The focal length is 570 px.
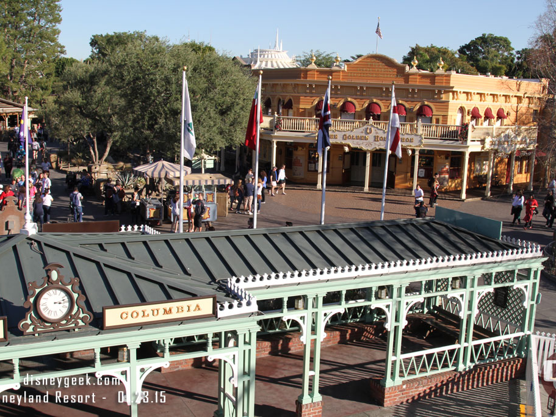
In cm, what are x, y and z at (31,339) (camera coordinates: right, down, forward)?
(-289, 154, 675)

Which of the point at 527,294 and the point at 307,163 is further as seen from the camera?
the point at 307,163

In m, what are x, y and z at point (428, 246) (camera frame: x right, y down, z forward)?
(3.04, 0.78, 11.54)

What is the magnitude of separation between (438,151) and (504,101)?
21.5ft

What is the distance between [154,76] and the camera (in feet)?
85.7

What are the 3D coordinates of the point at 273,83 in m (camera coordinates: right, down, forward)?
(-0.30, -7.62, 35.01)

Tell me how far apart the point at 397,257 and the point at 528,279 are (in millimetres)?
3112

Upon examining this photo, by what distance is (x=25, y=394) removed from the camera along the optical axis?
33.4 feet

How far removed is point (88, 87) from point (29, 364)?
29.7 metres

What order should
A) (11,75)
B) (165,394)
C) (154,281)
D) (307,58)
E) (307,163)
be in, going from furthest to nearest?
(307,58) > (11,75) > (307,163) > (165,394) > (154,281)

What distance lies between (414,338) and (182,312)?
24.7 feet

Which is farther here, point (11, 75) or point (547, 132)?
point (11, 75)

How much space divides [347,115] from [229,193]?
10421mm

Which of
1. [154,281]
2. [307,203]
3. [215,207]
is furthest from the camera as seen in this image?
[307,203]

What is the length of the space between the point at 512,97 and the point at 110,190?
81.7 ft

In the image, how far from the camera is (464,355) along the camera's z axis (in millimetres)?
11734

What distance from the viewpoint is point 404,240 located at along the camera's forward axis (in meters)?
11.6

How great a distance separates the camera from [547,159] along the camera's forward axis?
26715 millimetres

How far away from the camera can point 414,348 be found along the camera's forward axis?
12.8m

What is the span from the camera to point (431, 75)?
102ft

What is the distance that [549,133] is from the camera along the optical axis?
88.2ft

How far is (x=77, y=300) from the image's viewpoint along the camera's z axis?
6.97 metres

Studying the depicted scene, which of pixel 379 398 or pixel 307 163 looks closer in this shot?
pixel 379 398
